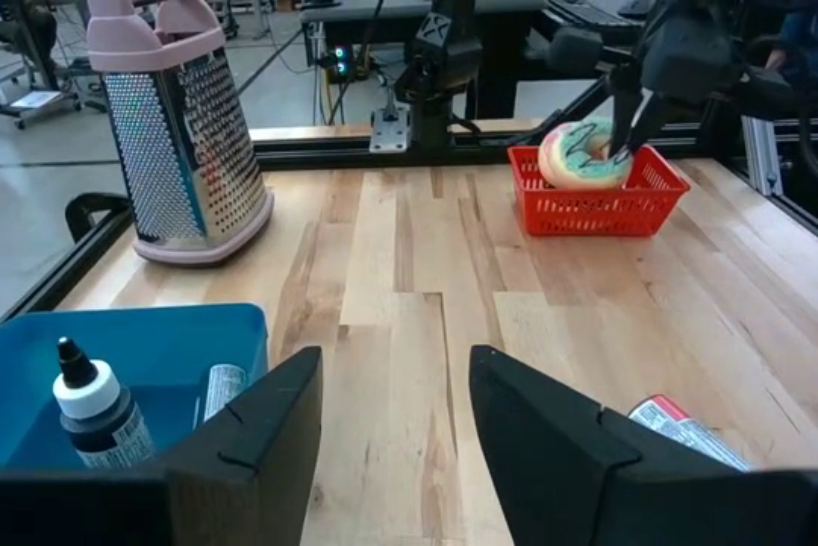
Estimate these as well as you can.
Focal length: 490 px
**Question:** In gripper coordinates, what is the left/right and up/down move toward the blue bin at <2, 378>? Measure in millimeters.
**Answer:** Left 249 mm / down 121 mm

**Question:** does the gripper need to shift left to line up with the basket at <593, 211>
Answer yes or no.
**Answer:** No

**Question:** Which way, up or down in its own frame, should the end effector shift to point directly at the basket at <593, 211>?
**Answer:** Down

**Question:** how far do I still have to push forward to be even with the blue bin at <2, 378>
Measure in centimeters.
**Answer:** Roughly 18.8 cm

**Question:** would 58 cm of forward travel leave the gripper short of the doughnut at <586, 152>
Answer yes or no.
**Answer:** No

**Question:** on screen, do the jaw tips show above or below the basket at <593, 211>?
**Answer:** Below

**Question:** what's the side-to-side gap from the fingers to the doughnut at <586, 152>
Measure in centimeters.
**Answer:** Right 21.3 cm

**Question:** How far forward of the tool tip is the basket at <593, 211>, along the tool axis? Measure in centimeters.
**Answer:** Roughly 37.4 cm

